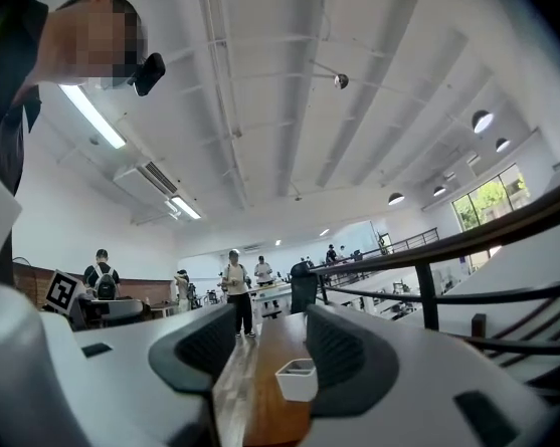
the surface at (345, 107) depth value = 2.51m
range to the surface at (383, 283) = 4.30m
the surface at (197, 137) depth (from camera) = 2.19m
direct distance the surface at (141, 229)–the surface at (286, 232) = 4.17m
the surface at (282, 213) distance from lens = 4.98m
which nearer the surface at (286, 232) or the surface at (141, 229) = the surface at (141, 229)
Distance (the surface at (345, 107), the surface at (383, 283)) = 5.10m
